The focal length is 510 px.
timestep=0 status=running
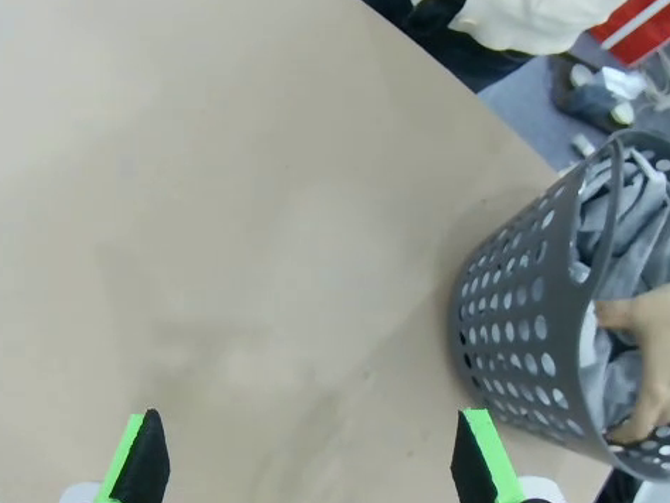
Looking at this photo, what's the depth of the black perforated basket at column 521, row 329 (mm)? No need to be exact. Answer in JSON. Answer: {"result_mm": 317}
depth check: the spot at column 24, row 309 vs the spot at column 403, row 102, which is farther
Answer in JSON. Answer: {"result": "spot at column 403, row 102"}
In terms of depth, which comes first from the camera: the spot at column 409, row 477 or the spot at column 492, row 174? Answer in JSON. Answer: {"result": "spot at column 409, row 477"}
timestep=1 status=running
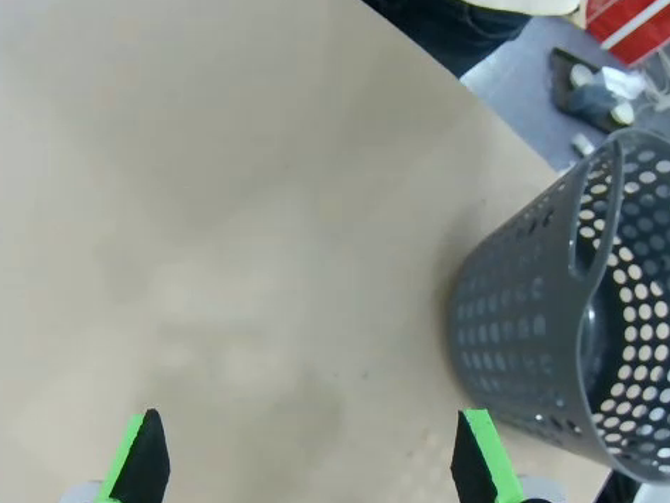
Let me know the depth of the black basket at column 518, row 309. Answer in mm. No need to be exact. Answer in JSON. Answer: {"result_mm": 325}
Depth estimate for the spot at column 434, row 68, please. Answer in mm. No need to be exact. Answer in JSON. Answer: {"result_mm": 520}
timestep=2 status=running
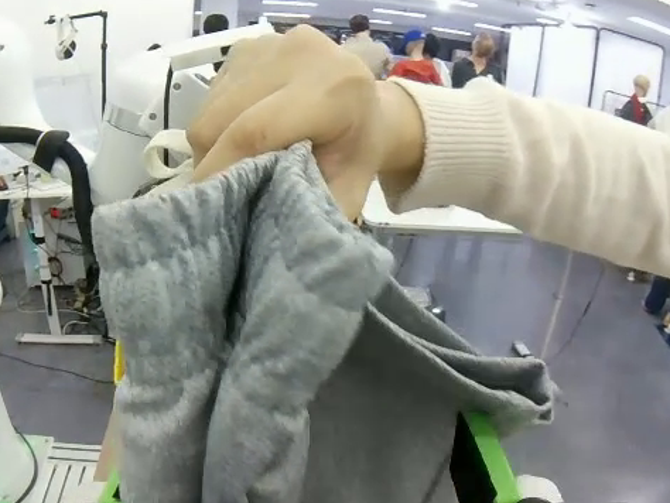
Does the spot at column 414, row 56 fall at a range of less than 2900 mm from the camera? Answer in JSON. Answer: {"result": false}
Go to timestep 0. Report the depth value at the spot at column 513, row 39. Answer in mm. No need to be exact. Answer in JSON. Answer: {"result_mm": 539}
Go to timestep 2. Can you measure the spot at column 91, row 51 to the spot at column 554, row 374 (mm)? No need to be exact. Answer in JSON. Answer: {"result_mm": 2879}
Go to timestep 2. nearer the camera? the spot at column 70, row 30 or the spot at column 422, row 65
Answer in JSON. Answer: {"result": "spot at column 70, row 30"}
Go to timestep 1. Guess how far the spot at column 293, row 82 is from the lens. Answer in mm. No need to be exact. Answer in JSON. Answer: {"result_mm": 474}
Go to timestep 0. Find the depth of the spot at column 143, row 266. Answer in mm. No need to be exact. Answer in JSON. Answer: {"result_mm": 405}
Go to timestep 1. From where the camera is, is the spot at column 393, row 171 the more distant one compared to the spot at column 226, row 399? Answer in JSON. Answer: {"result": true}
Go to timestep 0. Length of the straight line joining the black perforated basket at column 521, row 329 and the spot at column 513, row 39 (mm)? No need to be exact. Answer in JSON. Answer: {"result_mm": 382}
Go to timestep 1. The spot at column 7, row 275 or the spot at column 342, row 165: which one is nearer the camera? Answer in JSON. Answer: {"result": "spot at column 7, row 275"}
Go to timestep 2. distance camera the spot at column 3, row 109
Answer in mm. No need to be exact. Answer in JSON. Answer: {"result_mm": 492}
